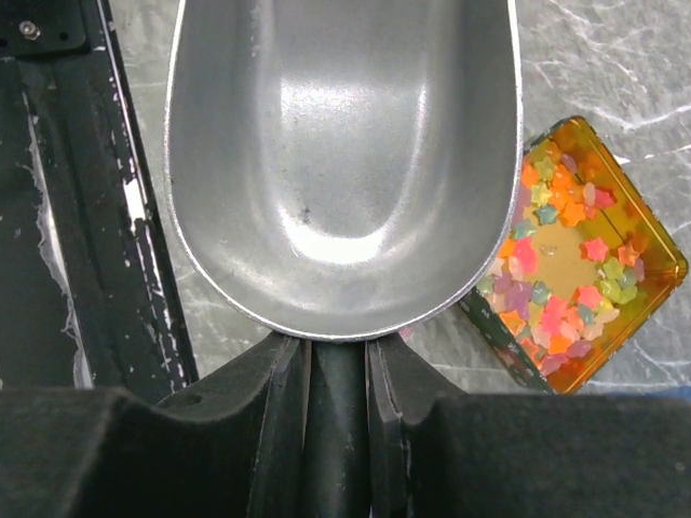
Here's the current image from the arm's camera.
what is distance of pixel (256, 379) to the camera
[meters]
0.087m.
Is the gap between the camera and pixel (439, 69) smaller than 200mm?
Yes.
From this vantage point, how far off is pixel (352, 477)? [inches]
3.8in.
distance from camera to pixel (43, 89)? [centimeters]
34.8cm.
